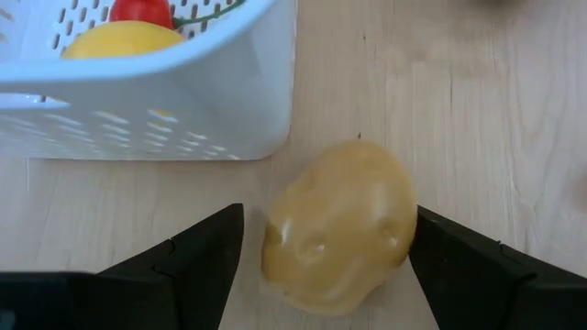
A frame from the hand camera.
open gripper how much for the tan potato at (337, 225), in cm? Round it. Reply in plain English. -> The tan potato at (337, 225) is roughly 5 centimeters across.
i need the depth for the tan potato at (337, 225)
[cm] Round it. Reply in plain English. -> Measured from the camera, the tan potato at (337, 225) is 8 centimeters away.
